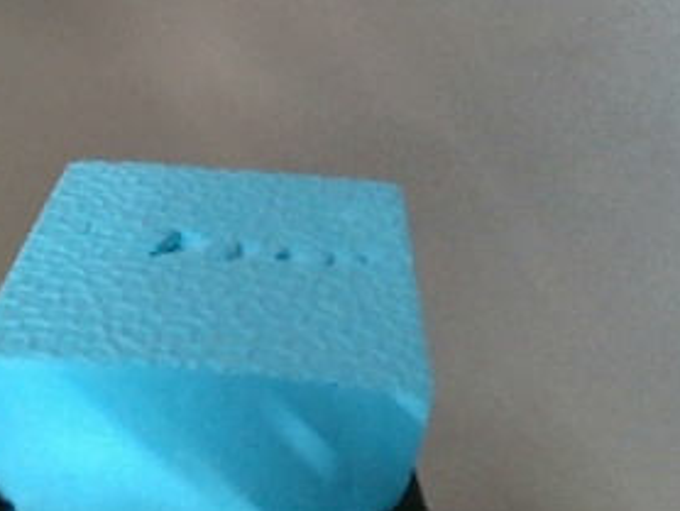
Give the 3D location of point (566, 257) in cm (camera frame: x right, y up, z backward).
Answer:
(7.2, 0.0, -31.3)

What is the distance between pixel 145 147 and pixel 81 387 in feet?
0.61

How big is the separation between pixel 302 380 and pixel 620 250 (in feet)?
0.70

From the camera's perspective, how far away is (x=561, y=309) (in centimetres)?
32.5

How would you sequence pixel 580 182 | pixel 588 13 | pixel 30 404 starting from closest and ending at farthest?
pixel 30 404 < pixel 588 13 < pixel 580 182

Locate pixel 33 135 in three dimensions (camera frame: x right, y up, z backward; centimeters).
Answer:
(-9.7, 3.8, -29.2)

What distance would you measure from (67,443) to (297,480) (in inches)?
1.19

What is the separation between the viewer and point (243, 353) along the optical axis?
12.2 centimetres

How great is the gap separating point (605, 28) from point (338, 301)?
167mm

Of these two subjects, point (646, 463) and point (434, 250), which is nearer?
point (434, 250)

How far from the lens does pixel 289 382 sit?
0.12 meters

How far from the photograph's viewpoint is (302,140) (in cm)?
29.0

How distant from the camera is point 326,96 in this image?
0.28 metres

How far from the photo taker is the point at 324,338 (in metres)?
0.13

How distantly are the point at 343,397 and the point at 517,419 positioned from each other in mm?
245

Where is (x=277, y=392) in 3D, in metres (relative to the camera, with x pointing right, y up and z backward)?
(-0.008, -0.017, -0.121)

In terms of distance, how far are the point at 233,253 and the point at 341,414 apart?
0.03 m

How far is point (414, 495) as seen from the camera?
141mm

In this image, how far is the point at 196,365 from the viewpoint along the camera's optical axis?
119mm

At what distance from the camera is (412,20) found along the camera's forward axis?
267mm

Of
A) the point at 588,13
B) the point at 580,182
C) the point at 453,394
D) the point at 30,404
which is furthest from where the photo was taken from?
the point at 453,394

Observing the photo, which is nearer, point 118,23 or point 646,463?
point 118,23

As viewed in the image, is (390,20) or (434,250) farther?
(434,250)
